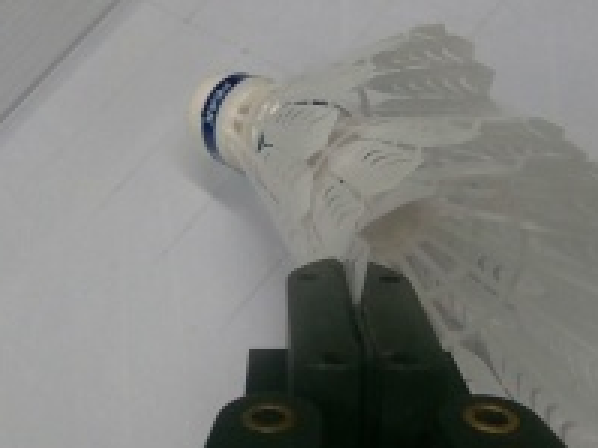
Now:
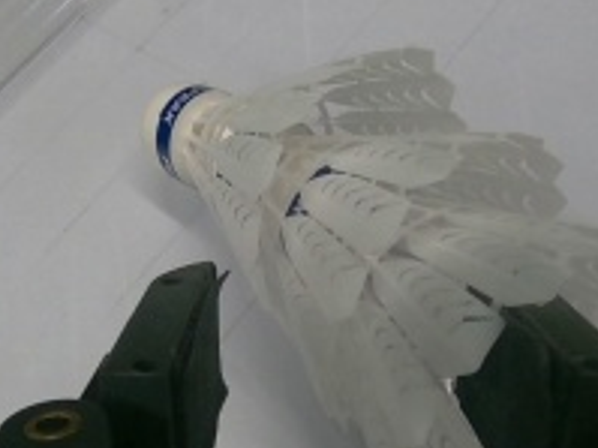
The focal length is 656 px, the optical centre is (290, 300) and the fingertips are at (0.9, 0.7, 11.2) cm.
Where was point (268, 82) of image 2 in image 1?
[310, 62]
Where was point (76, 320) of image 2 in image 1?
[125, 270]
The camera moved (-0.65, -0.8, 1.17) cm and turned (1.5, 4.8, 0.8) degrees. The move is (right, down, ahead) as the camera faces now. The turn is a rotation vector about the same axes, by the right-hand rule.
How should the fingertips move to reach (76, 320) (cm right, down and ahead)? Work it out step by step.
In image 1: (125, 270)
Lens distortion: small
With the camera's turn undone = (125, 270) rotated by (-1.5, -4.8, -0.8) degrees = (65, 289)
Disparity in y = 289 - 320 = -31 px
Pixels from centre = 289 - 300 = -11 px
Depth = (focal length · move down - pixels from centre · move ahead) / disparity = (656 · (-0.8) - (-11) · 1.17) / (-31) = (-524.8 - (-12.87)) / (-31) = -511.93 / (-31) = 16.5 cm
Right of the camera = (x - centre x) · depth / focal length = (76 - 290) · 16.5 / 656 = -5.4 cm
Down from the camera = (y - centre y) · depth / focal length = (320 - 300) · 16.5 / 656 = 0.5 cm
From the fingertips = (right, down, depth) - fingertips = (-5.4, 0.5, 16.5) - (0.9, 0.7, 11.2) = (-6.3, -0.2, 5.3) cm
Would closing now pinch that exact spot? no
